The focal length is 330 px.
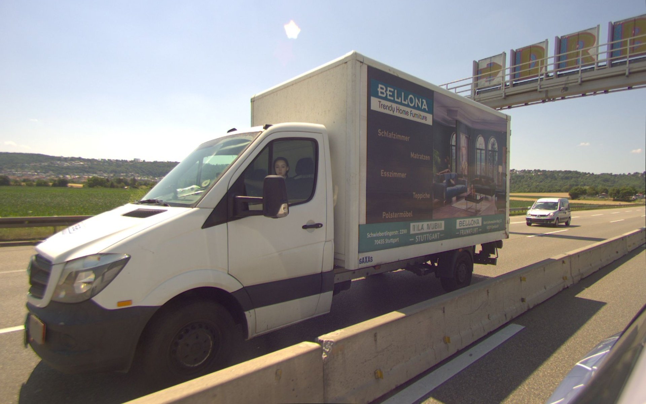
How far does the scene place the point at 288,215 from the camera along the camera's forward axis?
3084mm

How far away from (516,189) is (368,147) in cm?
387

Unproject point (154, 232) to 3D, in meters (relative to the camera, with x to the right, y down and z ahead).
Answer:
(-1.50, 0.31, 3.06)

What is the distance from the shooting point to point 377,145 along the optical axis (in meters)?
3.78

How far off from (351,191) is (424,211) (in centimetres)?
120

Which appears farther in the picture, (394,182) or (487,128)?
(487,128)

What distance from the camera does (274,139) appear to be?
373cm

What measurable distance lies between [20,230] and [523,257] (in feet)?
48.7

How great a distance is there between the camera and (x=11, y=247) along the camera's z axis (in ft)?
30.5

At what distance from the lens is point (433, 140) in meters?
4.47

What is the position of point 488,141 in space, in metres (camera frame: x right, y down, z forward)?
(2.84, -0.91, 5.58)

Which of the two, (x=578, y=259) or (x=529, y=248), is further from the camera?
(x=529, y=248)

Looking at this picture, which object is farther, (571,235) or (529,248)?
(571,235)

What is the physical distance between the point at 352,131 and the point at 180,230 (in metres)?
2.13

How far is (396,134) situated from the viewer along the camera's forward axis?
3965mm

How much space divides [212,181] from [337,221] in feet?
6.18

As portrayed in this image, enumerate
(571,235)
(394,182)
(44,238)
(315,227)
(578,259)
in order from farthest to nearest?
(571,235)
(44,238)
(578,259)
(394,182)
(315,227)

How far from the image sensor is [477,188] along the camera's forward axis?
533 cm

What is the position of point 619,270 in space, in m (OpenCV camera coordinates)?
(6.49, 1.50, 7.19)

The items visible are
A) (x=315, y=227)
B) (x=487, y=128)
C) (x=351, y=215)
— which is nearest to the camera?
(x=315, y=227)

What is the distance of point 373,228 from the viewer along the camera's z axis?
381cm

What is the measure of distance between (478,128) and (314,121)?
8.85 ft

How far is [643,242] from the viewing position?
1149cm
